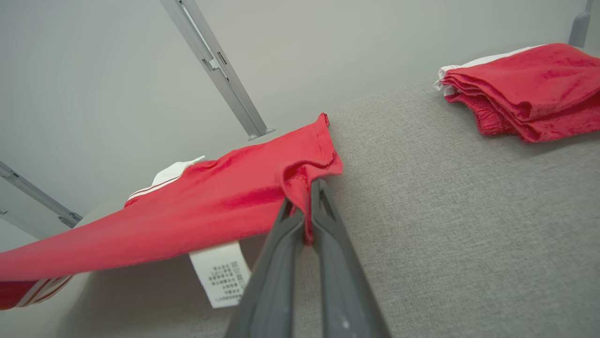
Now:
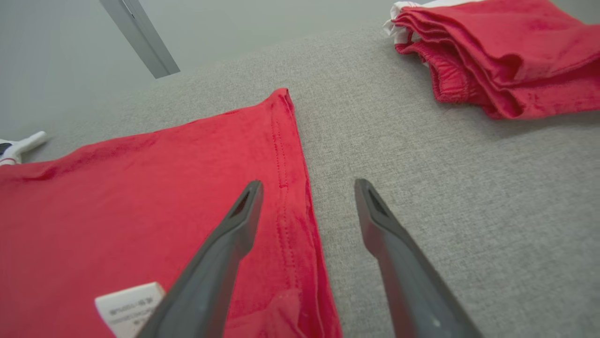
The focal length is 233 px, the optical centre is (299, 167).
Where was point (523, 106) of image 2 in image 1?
[540, 133]
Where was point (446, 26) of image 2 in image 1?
[479, 85]
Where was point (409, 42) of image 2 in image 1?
[455, 94]
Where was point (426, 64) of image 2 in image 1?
[470, 109]
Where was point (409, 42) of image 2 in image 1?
[456, 94]
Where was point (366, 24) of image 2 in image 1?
[420, 80]
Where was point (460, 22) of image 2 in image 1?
[488, 82]
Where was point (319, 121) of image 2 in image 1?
[394, 155]
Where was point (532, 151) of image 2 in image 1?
[557, 163]
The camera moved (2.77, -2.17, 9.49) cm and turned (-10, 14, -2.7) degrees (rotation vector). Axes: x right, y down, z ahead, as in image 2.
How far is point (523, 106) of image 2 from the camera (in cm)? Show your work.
Same point in image 1: (540, 133)
Lens distortion: too large to triangulate
Estimated depth ≈ 12.3 cm
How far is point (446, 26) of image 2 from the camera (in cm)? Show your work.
Same point in image 1: (479, 85)
Lens distortion: small
With the camera's turn undone = (479, 85) rotated by (10, -14, 2.7) degrees = (414, 59)
Shift in y = 59 - 26 = 33 px
Pixels from centre = 59 - 167 = -108 px
Depth = (focal length * move down - pixels from centre * move ahead) / shift = (233 * (-2.17) - (-108) * 9.49) / 33 = (-505.61 - (-1024.92)) / 33 = 519.31 / 33 = 15.7 cm
